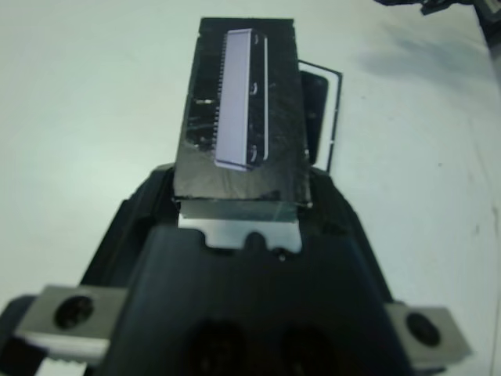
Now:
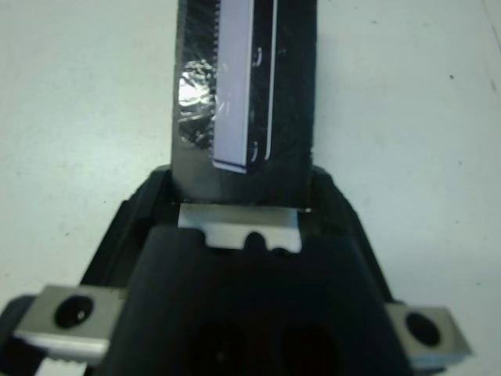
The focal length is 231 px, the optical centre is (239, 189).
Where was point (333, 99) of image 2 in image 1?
[361, 157]
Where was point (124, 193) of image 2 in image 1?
hidden
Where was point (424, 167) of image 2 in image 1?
[420, 218]
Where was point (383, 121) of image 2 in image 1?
[394, 180]
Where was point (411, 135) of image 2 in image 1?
[412, 195]
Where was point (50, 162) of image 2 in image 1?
[172, 139]
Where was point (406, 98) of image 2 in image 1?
[412, 170]
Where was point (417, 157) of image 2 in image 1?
[415, 210]
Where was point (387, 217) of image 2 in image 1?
[388, 244]
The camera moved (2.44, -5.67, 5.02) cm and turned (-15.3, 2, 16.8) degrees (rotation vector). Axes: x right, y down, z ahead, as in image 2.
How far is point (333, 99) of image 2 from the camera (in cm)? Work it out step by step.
Match in image 1: (361, 157)
Lens distortion: small
With the camera's turn undone = (361, 157) rotated by (15.3, -2, -16.8) degrees = (337, 55)
Shift in y = 55 - 99 = -44 px
Pixels from centre = 55 - 189 = -134 px
Depth = (focal length * move down - pixels from centre * move ahead) / shift = (231 * (-5.67) - (-134) * 5.02) / (-44) = (-1309.77 - (-672.68)) / (-44) = -637.09 / (-44) = 14.5 cm
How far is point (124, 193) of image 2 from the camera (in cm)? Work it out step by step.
Match in image 1: hidden, so can't triangulate
Estimated depth ~ 12.6 cm
